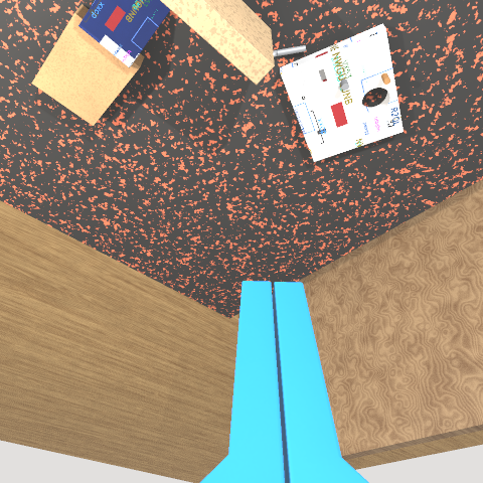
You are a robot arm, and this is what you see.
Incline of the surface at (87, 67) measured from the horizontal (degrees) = 0
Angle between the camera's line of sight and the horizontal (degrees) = 42
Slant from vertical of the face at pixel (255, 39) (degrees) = 0
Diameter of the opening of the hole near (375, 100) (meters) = 0.031
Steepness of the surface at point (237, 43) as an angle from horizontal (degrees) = 0
